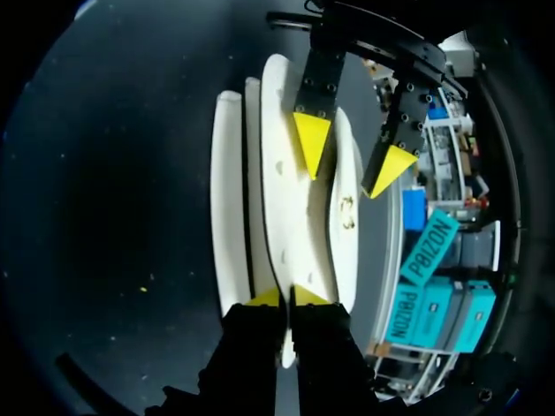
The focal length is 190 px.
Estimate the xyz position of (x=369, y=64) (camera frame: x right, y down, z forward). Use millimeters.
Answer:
(1532, -2501, 2211)

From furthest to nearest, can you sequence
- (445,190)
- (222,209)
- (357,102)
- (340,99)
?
(445,190)
(357,102)
(340,99)
(222,209)

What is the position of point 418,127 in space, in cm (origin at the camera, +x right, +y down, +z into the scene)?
(8.4, -5.0, 8.2)

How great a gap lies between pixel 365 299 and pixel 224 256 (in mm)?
356

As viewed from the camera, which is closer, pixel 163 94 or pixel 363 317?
pixel 163 94

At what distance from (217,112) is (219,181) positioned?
54 millimetres

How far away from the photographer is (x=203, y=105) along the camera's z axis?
0.116 meters

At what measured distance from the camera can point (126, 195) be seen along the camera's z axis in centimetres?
8.2

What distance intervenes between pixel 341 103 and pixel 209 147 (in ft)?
0.853

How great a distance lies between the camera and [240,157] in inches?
5.29

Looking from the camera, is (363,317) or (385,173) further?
(363,317)

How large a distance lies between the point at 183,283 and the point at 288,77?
0.513 feet

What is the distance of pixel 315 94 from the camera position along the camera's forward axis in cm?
9.4

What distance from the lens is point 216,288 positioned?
0.399ft

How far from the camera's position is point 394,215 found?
0.747m

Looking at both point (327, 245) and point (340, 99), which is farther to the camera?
point (340, 99)

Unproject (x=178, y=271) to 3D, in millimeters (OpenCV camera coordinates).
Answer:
(-64, 40, 103)

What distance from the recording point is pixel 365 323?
1.192 ft

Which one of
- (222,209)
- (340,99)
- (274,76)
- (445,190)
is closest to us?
(274,76)

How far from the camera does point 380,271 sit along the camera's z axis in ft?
1.367

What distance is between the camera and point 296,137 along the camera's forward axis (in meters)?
0.113

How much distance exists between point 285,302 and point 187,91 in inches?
6.04

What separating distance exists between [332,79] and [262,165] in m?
0.067
